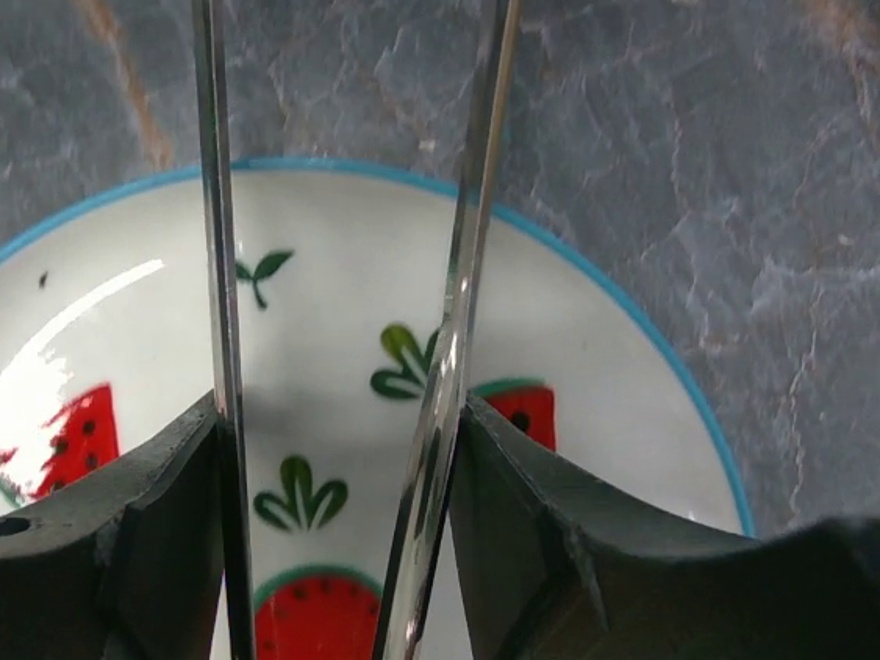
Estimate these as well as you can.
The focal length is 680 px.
Determine whether the plate seen at (53, 360) is within 10 centimetres of the end-effector fingertips.
[1] Yes
[2] No
1
